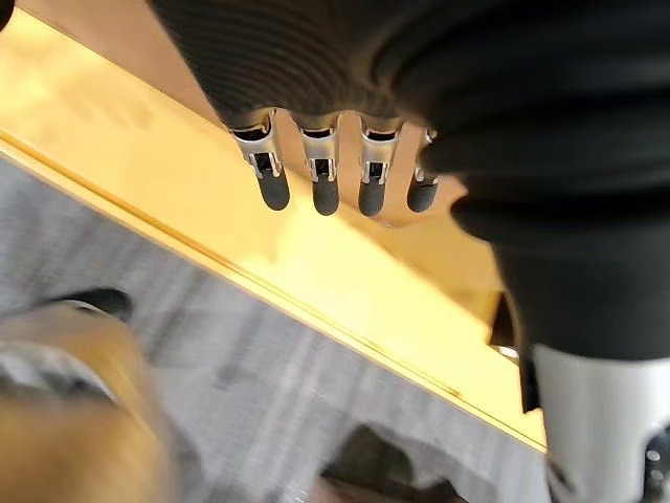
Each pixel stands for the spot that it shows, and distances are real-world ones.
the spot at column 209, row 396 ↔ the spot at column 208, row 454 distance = 0.087 m
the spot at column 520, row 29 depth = 0.041 m
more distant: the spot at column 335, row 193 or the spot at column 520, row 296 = The spot at column 335, row 193
